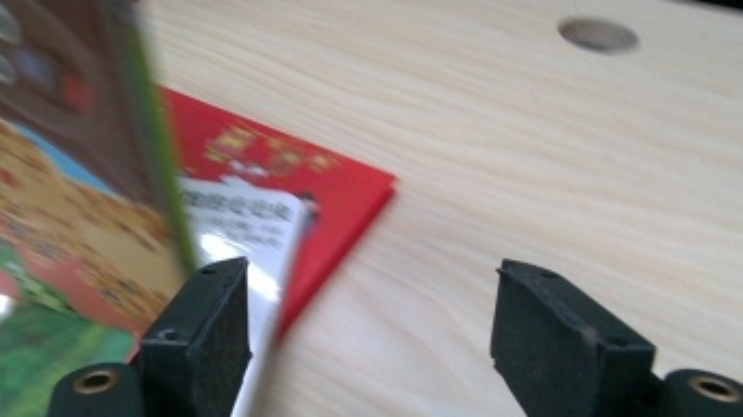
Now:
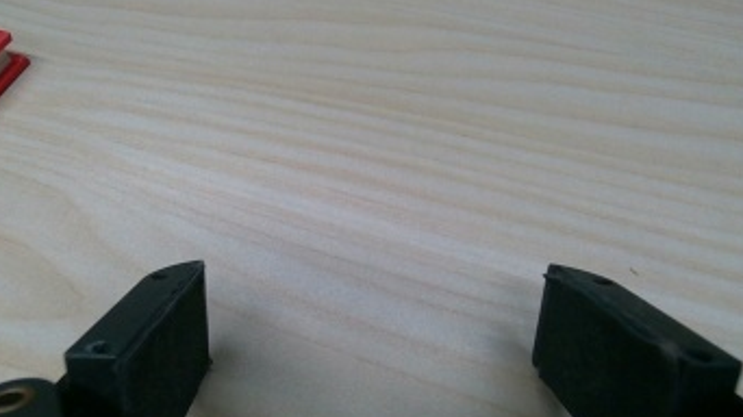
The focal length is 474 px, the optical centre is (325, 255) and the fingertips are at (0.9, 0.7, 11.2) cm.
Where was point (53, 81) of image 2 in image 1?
[414, 212]
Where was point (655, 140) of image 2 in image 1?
out of view
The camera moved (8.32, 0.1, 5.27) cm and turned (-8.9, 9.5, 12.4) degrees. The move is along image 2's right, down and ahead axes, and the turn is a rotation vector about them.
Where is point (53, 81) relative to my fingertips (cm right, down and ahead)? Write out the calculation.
In image 1: (414, 212)
Lens distortion: small
Corrected for the turn = (414, 212) rotated by (8.9, -9.5, -12.4) degrees = (317, 128)
Shift in x = 317 - 53 = 264 px
Pixels from centre = 317 - 325 = -8 px
Depth = (focal length · move right - pixels from centre · move ahead) / shift = (474 · 8.32 - (-8) · 5.27) / 264 = (3943.68 - (-42.16)) / 264 = 3985.84 / 264 = 15.1 cm
Right of the camera = (x - centre x) · depth / focal length = (53 - 325) · 15.1 / 474 = -8.7 cm
Down from the camera = (y - centre y) · depth / focal length = (81 - 255) · 15.1 / 474 = -5.5 cm
Offset = (right, down, depth) - fingertips = (-8.7, -5.5, 15.1) - (0.9, 0.7, 11.2) = (-9.6, -6.2, 3.9) cm
Between the fingers? no
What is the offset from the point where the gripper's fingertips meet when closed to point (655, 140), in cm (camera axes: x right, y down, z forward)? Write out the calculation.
In image 1: out of view, so can't triangulate
Estimated depth ≈ 13.5 cm
Right of the camera = (x - centre x) · depth / focal length = (655 - 325) · 13.5 / 474 = 9.4 cm
Down from the camera = (y - centre y) · depth / focal length = (140 - 255) · 13.5 / 474 = -3.3 cm
Offset = (right, down, depth) - fingertips = (9.4, -3.3, 13.5) - (0.9, 0.7, 11.2) = (8.5, -4.0, 2.3) cm
Between the fingers? no
